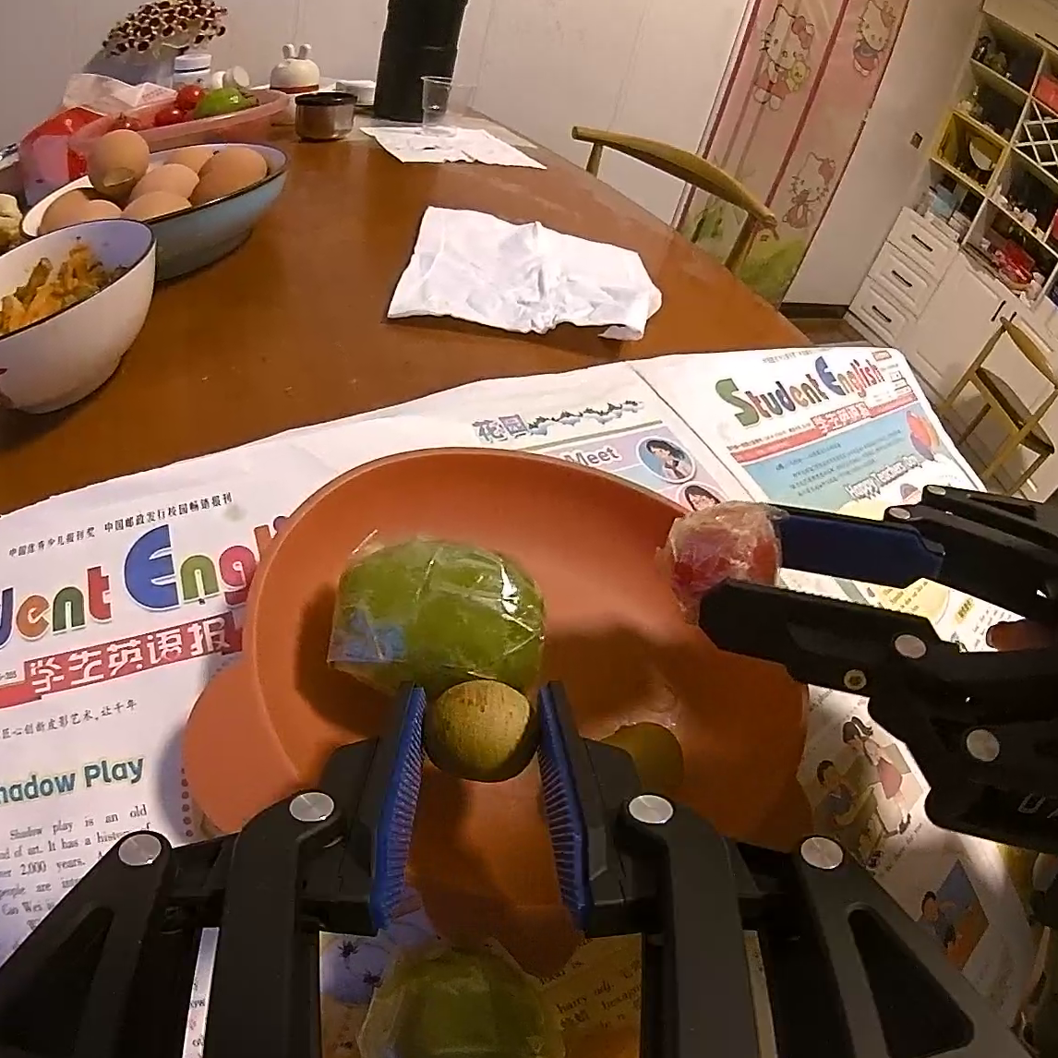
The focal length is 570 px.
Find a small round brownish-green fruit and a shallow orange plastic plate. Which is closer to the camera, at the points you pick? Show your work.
Small round brownish-green fruit: at (480, 729), depth ≈ 10.9 cm
Shallow orange plastic plate: at (571, 522), depth ≈ 18.5 cm
Comparison: 10.9 < 18.5
Answer: small round brownish-green fruit
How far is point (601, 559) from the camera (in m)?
0.185
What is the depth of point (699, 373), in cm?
27.6
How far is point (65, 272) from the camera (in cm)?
20.3
